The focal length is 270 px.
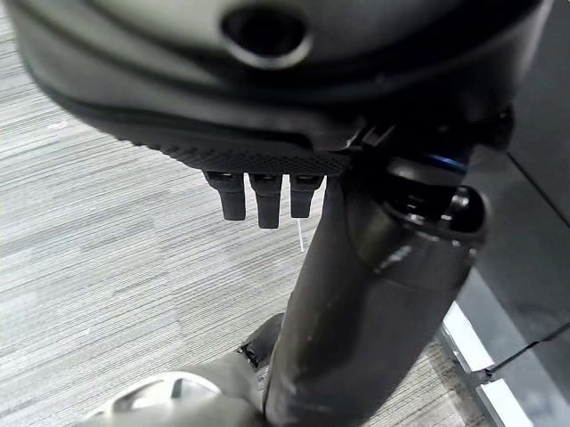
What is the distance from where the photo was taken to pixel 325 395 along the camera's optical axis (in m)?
0.09

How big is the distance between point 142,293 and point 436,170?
2.095ft

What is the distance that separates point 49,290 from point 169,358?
298 millimetres

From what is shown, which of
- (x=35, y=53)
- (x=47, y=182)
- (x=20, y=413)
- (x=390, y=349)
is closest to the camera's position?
(x=35, y=53)

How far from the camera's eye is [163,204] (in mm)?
637

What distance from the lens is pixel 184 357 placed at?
1.738ft

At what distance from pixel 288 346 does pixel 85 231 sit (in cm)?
70.0

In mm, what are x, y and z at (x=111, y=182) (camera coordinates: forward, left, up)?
(654, 448, 100)

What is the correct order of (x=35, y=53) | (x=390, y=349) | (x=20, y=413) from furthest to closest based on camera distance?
1. (x=20, y=413)
2. (x=390, y=349)
3. (x=35, y=53)

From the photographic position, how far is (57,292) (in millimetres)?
562

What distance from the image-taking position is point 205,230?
61.6 cm

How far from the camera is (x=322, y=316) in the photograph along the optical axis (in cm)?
7.7

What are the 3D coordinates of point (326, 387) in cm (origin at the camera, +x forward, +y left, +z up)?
(8.7, -0.9, -5.3)

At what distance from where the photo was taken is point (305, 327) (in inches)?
3.31

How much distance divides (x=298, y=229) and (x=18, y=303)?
60.4 centimetres

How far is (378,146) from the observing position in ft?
0.20

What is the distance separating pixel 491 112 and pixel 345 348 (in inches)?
2.66

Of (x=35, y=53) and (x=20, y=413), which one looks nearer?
(x=35, y=53)

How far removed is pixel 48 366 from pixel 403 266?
28.63 inches

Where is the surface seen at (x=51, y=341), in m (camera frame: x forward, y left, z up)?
(0.530, 0.487, -0.232)

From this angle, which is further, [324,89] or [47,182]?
[47,182]

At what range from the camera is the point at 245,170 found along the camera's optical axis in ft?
0.27

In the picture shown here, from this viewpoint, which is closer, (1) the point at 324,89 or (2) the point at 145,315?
(1) the point at 324,89
